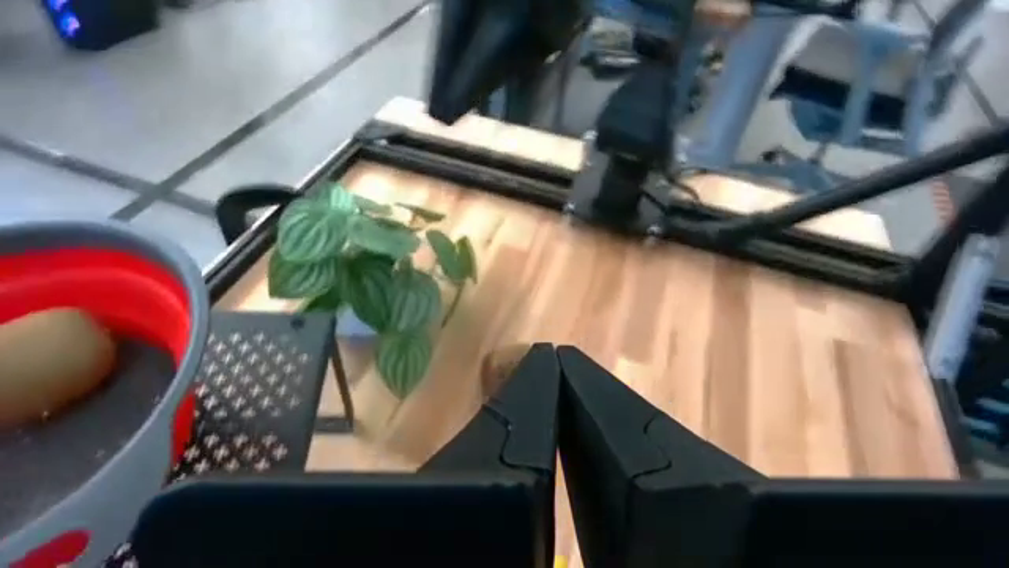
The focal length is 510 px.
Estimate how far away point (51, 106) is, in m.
2.303
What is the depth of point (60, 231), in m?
0.279
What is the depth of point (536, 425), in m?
0.071
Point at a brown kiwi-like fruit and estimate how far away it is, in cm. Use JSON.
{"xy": [57, 346], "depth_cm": 26.4}
